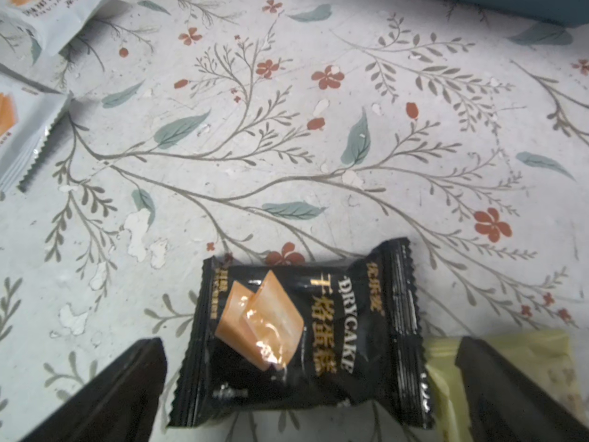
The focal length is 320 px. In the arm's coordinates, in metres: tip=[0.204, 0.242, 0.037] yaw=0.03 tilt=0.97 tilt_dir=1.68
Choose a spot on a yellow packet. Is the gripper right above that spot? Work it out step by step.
Yellow packet: pixel (552, 347)
Where the gripper would land: (315, 360)
Error right in the picture ≈ 0.078 m
Error up in the picture ≈ 0.005 m
Picture right, in the arm's axes = (cos(yaw), sin(yaw)) = (cos(0.03), sin(0.03)) = (1.000, 0.030)
Picture up, in the arm's axes = (-sin(yaw), cos(yaw)) = (-0.030, 1.000)
Move = error right × picture right + error up × picture up = 0.078 × (1.000, 0.030) + 0.005 × (-0.030, 1.000) = (0.078, 0.007) m
Goal = tip + move = (0.204, 0.242) + (0.078, 0.007) = (0.282, 0.249) m
Length of the move = √(0.078² + 0.007²) = 0.078 m
Lined up (within 0.02 m)? 0.078 ≥ 0.02, so no
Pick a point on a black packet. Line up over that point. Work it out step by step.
Black packet: pixel (292, 323)
Where the gripper would land: (315, 360)
Error right in the picture ≈ -0.008 m
Error up in the picture ≈ 0.011 m
Picture right, in the arm's axes = (cos(yaw), sin(yaw)) = (cos(0.03), sin(0.03)) = (1.000, 0.030)
Picture up, in the arm's axes = (-sin(yaw), cos(yaw)) = (-0.030, 1.000)
Move = error right × picture right + error up × picture up = -0.008 × (1.000, 0.030) + 0.011 × (-0.030, 1.000) = (-0.008, 0.011) m
Goal = tip + move = (0.204, 0.242) + (-0.008, 0.011) = (0.196, 0.253) m
Length of the move = √((-0.008)² + 0.011²) = 0.014 m
Lined up before the move (within 0.02 m)? 0.014 < 0.02, so yes
